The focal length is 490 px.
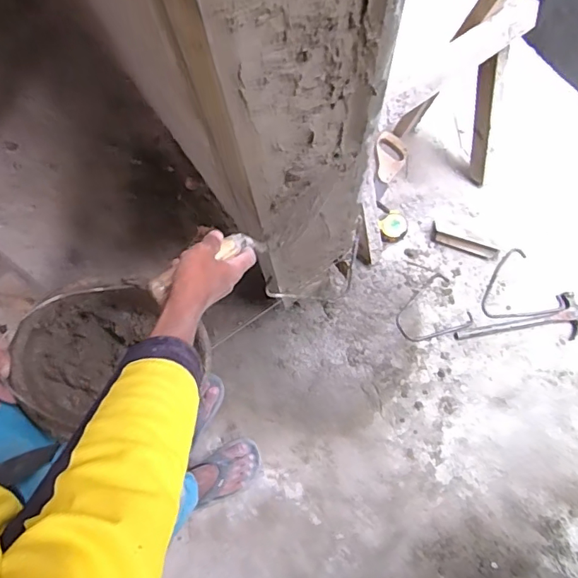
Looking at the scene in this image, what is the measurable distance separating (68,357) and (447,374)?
0.910 m

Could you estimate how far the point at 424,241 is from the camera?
1317mm

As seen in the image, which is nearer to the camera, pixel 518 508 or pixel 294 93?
pixel 294 93

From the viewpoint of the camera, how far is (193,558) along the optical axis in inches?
43.54

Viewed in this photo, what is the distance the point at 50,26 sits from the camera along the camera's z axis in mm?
1407

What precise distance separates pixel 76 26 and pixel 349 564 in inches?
63.14

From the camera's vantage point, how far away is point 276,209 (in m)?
0.643

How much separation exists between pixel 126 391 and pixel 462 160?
1221mm

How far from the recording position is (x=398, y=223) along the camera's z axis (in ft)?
4.258

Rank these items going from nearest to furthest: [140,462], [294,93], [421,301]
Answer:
[140,462] → [294,93] → [421,301]

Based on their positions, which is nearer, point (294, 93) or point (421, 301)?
point (294, 93)

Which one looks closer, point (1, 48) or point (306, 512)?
point (306, 512)

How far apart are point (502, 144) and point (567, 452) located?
0.813 m

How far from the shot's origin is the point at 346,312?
128.5cm

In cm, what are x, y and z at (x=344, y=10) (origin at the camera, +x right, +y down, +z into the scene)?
(4.8, -24.0, 41.8)

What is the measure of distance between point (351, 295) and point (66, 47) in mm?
1102

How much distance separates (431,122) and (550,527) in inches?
42.08

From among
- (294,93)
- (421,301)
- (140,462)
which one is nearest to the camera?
(140,462)

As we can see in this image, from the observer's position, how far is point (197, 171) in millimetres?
1367

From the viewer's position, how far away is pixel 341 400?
1.230 metres

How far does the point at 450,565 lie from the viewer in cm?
109.7

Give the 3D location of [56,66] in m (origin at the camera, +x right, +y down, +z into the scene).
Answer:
(-0.686, -0.656, 1.431)

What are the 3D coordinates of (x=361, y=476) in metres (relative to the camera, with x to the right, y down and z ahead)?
(0.175, 0.453, 1.174)
